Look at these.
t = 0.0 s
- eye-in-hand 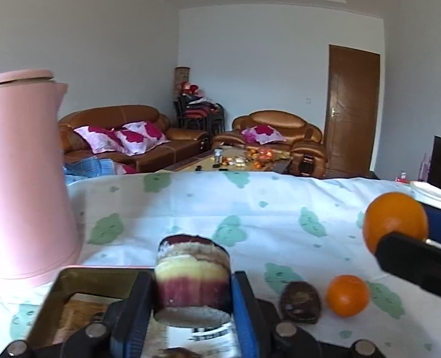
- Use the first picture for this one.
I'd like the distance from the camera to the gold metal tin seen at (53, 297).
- 17 centimeters
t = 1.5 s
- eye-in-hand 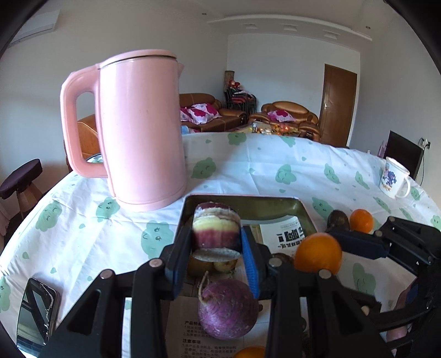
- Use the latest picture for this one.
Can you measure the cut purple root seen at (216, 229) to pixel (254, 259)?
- 4 centimeters
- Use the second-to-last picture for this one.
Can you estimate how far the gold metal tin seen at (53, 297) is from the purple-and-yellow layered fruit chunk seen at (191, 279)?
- 15 centimeters
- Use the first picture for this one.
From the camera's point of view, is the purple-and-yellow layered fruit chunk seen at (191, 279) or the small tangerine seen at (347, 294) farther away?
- the small tangerine
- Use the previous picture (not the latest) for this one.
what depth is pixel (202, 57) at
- 440 centimeters
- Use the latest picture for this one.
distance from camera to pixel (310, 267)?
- 9 centimeters
